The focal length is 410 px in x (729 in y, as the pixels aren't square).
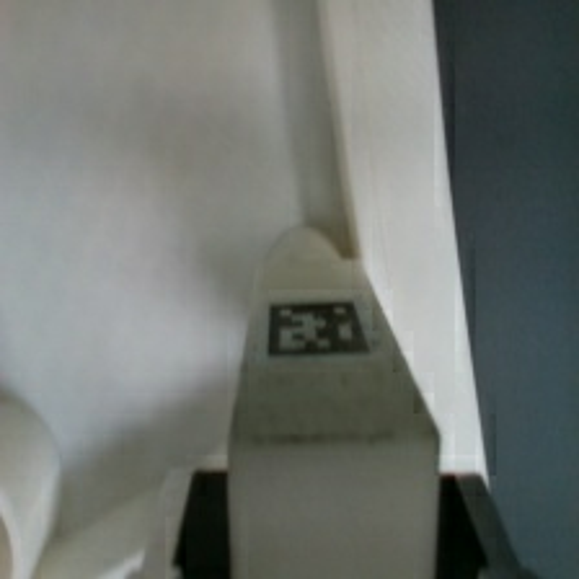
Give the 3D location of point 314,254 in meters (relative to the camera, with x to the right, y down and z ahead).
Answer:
(0.007, -0.006, 0.135)

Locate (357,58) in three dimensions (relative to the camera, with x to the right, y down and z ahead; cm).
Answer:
(1.7, -3.4, 10.9)

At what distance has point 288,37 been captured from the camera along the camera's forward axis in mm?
129

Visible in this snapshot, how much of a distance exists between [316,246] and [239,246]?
26 millimetres

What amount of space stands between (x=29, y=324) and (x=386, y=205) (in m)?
0.122

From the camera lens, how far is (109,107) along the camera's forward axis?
13.1 centimetres

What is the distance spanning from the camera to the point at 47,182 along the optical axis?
0.439 ft

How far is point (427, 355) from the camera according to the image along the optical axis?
123 millimetres

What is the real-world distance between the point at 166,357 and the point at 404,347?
81 mm

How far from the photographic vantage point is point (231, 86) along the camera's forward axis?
13.1 centimetres

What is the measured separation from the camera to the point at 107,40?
0.421 feet

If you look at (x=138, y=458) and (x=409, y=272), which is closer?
(x=409, y=272)

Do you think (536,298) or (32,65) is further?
(536,298)

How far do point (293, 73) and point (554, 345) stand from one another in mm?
115

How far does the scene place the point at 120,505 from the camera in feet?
0.500

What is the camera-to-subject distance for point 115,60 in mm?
129

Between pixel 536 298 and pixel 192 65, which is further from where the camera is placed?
pixel 536 298

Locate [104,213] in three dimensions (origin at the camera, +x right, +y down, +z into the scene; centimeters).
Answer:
(-6.3, -1.3, 13.6)

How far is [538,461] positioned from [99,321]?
0.557 feet

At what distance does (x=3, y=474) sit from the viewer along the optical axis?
131 mm

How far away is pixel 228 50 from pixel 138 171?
0.122 ft
